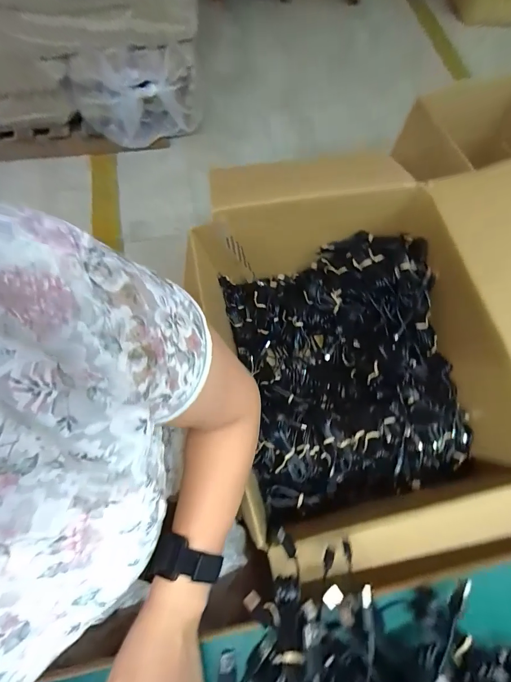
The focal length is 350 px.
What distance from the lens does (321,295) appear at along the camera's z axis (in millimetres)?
654

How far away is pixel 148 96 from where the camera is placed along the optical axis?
4.293 feet

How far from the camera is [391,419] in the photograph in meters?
0.584

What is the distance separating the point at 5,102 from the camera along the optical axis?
4.529ft

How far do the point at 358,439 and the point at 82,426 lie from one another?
484 mm

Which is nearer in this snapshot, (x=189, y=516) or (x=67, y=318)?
(x=67, y=318)

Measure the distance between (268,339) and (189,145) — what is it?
3.957 feet

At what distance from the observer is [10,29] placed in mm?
1148

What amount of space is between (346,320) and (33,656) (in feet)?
1.954

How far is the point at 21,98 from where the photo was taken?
4.487ft

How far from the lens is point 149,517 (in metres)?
0.231

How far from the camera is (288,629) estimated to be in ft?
1.049

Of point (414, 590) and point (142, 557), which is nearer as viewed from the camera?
point (142, 557)

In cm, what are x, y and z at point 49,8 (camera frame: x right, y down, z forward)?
(-65.0, -105.6, 109.5)

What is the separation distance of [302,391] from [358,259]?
0.273 m

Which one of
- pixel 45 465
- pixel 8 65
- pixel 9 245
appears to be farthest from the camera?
pixel 8 65

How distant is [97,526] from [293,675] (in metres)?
0.227

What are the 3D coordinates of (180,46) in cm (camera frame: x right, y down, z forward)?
(-25.9, -103.2, 120.2)

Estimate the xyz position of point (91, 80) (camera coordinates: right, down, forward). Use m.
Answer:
(-0.587, -0.934, 1.242)

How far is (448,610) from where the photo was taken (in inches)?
12.74

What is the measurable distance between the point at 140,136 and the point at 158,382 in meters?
1.565

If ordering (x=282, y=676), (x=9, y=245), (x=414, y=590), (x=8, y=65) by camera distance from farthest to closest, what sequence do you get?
(x=8, y=65)
(x=414, y=590)
(x=282, y=676)
(x=9, y=245)
